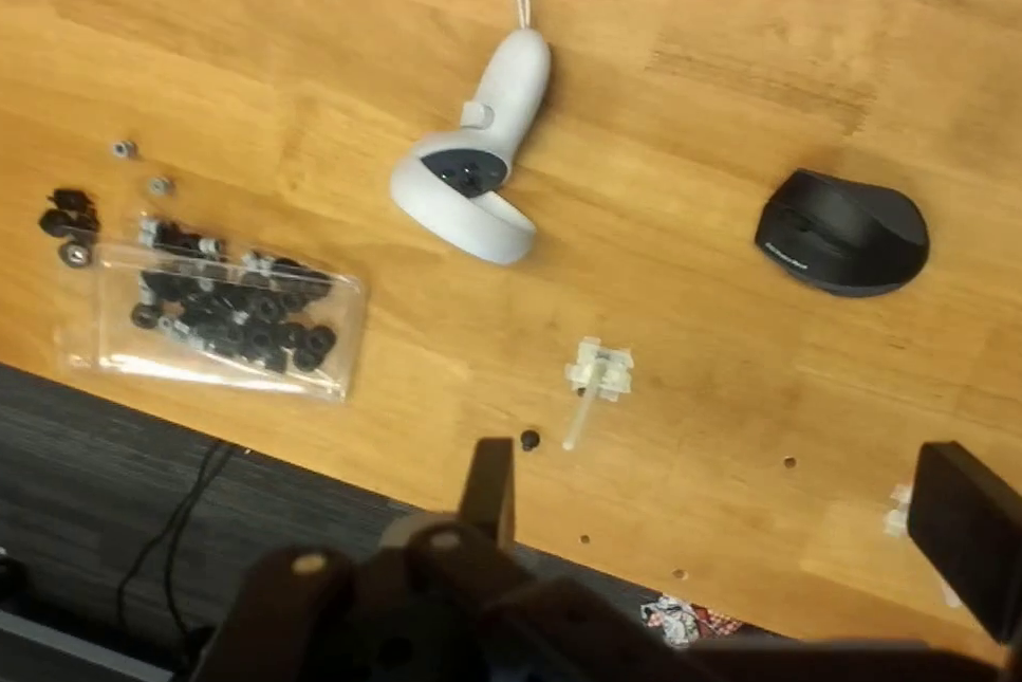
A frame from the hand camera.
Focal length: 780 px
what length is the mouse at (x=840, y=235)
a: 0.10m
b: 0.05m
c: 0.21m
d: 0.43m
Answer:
a
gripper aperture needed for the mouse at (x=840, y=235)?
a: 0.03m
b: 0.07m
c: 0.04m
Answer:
b
